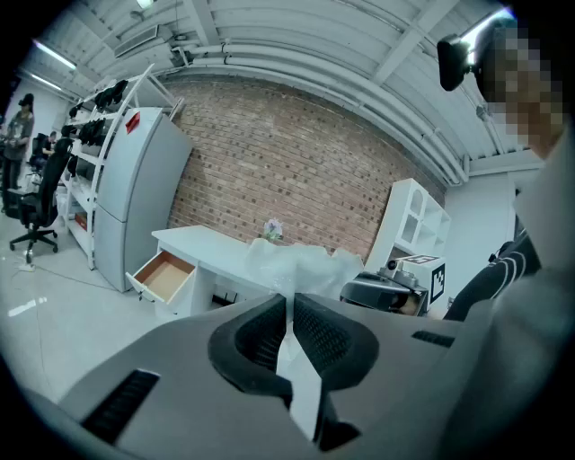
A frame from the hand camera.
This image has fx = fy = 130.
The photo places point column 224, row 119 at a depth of 1.22 meters.
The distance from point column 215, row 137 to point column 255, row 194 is 0.82 meters.
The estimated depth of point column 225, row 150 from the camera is 1.26 meters.
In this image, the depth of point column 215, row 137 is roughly 1.23 meters.
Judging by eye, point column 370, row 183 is 1.40 meters from the camera.
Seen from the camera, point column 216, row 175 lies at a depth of 1.28 meters.
